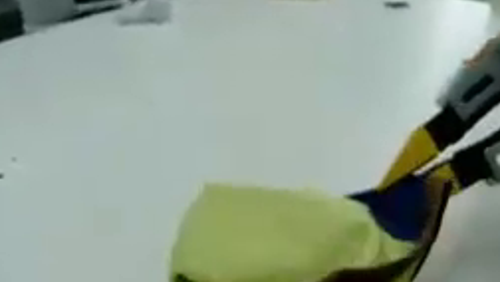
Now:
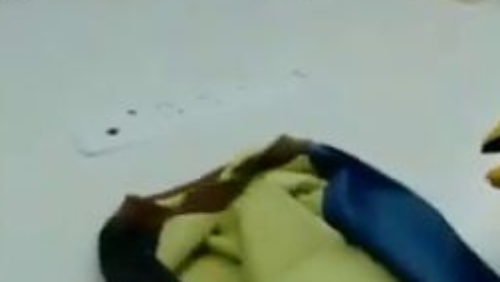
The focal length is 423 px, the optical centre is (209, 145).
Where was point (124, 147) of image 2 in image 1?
[17, 186]
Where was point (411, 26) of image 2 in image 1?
[256, 34]
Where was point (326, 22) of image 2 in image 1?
[176, 49]
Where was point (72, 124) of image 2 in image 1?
out of view
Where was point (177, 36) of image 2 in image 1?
[47, 90]
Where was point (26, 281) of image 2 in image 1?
out of view
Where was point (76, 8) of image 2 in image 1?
out of view
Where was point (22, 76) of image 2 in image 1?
out of view
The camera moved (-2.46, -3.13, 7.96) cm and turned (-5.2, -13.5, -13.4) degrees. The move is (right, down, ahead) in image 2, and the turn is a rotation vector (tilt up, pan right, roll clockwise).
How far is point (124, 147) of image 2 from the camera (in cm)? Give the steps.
Match in image 1: (17, 186)
Lens distortion: too large to triangulate
Depth by eye ≈ 32.7 cm
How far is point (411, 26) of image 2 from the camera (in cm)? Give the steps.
Match in image 1: (256, 34)
Lens distortion: too large to triangulate
Depth by eye ≈ 69.0 cm
